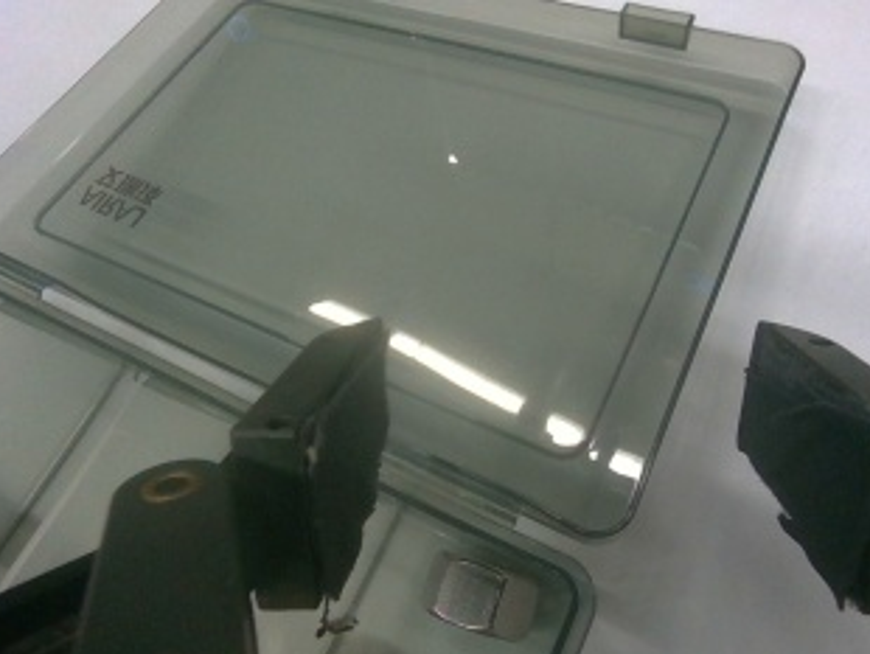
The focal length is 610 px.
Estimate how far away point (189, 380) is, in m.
0.125
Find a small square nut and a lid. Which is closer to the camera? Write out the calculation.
Small square nut: pixel (481, 596), depth ≈ 11.6 cm
Lid: pixel (318, 161), depth ≈ 19.4 cm
Compare the depths: 11.6 < 19.4
Answer: small square nut
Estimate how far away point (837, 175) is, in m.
0.161
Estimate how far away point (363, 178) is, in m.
0.188
